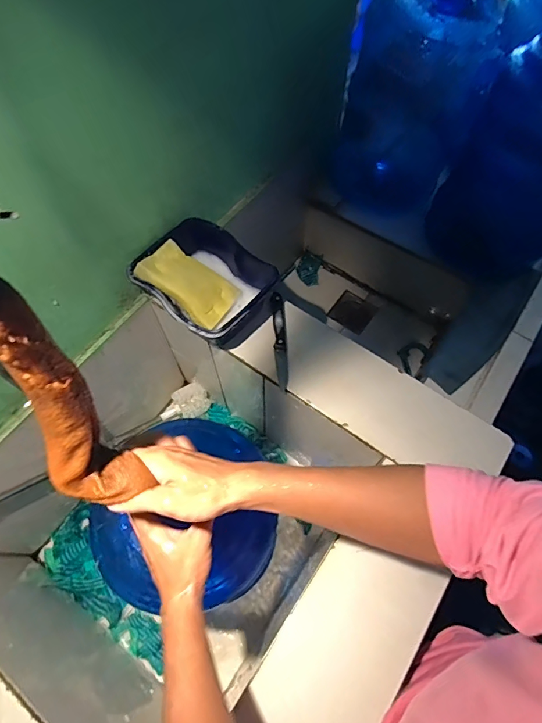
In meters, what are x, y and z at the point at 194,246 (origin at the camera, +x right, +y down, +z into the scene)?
(-0.132, -0.199, 0.713)

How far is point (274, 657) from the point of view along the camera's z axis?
0.484 meters

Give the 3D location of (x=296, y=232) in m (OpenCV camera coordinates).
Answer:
(0.073, -0.364, 1.169)

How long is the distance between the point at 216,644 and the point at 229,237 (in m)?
0.746

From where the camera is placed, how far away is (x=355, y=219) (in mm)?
1013

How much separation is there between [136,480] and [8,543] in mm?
670

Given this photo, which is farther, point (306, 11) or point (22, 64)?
point (306, 11)

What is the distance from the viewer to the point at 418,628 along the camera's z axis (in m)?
0.506

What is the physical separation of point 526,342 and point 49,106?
2.926 ft

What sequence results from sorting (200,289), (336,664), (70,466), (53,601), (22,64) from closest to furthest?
1. (70,466)
2. (22,64)
3. (336,664)
4. (200,289)
5. (53,601)

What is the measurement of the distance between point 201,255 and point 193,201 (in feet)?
0.294

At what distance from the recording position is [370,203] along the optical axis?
100.5 cm

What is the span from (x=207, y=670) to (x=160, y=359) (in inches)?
28.33

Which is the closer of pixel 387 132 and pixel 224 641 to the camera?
pixel 224 641

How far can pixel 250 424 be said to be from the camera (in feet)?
3.188

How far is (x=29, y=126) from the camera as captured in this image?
1.401 feet

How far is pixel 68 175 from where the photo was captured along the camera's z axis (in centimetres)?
49.4

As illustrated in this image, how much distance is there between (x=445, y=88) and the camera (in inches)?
33.57

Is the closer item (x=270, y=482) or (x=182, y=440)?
(x=270, y=482)

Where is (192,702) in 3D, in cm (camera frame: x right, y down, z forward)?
(-6.7, 29.2, 35.7)

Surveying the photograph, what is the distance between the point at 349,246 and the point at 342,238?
30 mm

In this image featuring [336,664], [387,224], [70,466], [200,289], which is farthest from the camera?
[387,224]

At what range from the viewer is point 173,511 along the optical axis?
361mm
